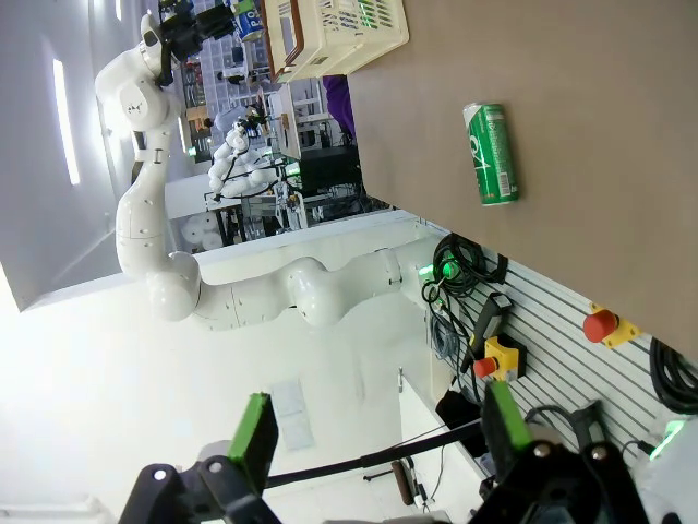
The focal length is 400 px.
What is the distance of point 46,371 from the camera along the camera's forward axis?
3.871ft

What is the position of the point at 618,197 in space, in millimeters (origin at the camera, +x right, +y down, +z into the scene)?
(279, -78, 321)

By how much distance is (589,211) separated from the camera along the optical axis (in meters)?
0.370

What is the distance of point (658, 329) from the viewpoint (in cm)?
29.6

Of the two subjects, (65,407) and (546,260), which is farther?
(65,407)

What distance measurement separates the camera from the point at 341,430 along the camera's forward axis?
136.7 cm

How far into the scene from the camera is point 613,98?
28.9 cm

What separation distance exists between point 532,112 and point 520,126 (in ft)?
0.093

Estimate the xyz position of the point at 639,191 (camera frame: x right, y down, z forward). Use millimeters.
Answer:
(284, -79, 293)

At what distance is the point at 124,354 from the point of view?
3.938ft

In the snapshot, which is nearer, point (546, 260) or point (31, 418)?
point (546, 260)

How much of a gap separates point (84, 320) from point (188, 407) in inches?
18.60

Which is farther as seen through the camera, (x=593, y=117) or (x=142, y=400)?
(x=142, y=400)

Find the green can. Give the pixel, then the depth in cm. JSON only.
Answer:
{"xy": [493, 152], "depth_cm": 44.5}

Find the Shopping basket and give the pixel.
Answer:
[349,27]

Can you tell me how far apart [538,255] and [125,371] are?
1293mm

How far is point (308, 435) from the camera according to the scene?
1356mm

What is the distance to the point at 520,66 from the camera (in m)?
0.404

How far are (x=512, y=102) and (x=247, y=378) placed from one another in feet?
3.685
